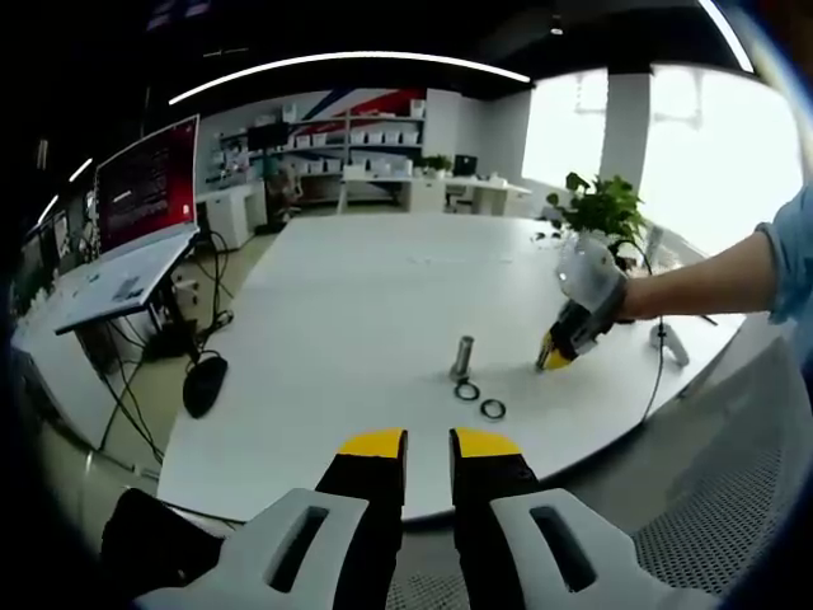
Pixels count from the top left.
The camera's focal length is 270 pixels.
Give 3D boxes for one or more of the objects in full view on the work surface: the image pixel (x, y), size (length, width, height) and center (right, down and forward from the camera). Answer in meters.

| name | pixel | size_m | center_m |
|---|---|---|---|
| silver metal cylinder | [460, 369] | [0.023, 0.012, 0.066] | [0.077, 0.076, 0.355] |

